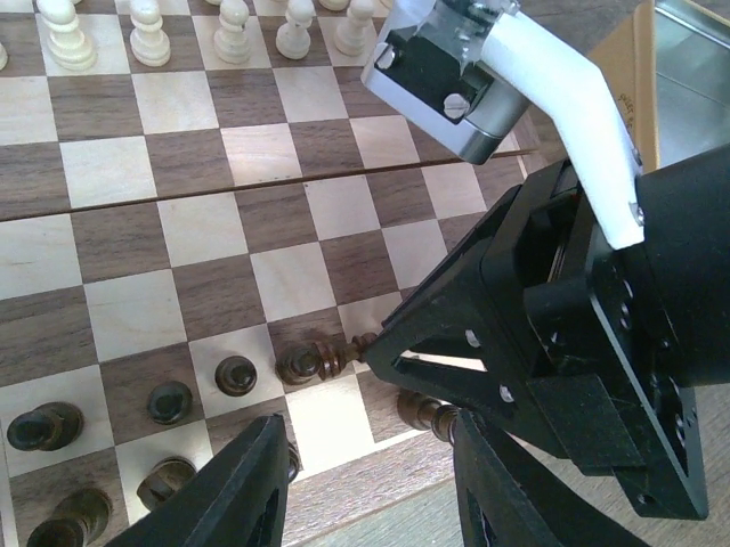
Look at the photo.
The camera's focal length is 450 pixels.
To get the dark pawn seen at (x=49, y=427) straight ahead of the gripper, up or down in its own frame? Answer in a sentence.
In gripper coordinates, pointing straight at the dark pawn seen at (x=49, y=427) requires the gripper to move down.
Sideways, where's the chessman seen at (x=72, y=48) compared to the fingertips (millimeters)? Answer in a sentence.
To line the gripper up with the chessman seen at (x=72, y=48), it needs to move 118 mm to the left.
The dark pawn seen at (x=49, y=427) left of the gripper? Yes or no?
Yes
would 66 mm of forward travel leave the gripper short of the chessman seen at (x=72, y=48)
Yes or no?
Yes
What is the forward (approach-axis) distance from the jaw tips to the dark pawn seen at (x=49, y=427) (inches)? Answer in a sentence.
To be level with the dark pawn seen at (x=49, y=427), the gripper must still advance 1.1 in.
